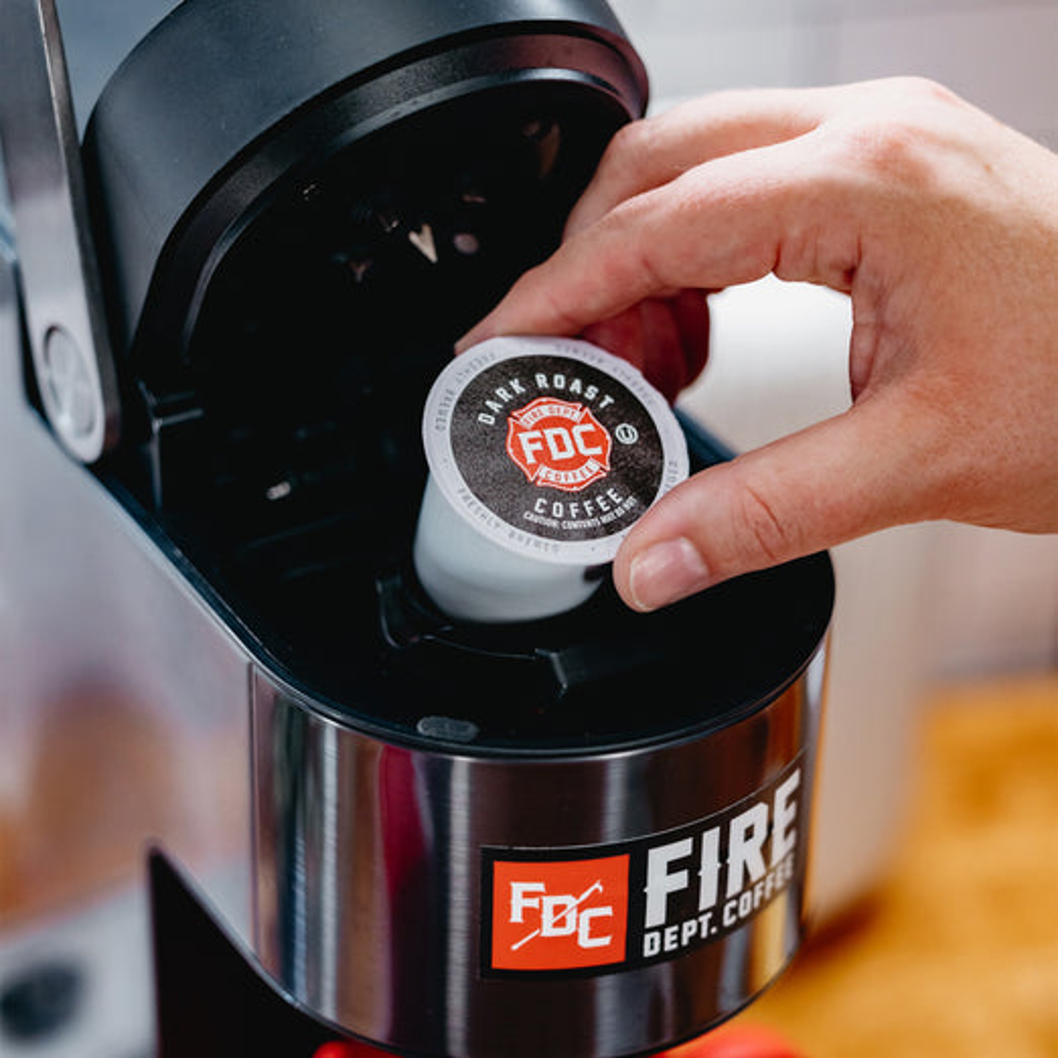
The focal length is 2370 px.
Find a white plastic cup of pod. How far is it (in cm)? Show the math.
Pixel: (536, 475)
Edge pixels: (455, 617), (609, 353)
Apparent size = √((609 − 455)² + (617 − 353)²) = 306 px
Real size ≈ 5.5 cm
Depth = focal length × real size ÷ apparent size = 2370 × 5.5 ÷ 306 = 42.6 cm
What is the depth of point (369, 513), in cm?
46.5
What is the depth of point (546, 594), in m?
0.426
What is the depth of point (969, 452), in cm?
43.8
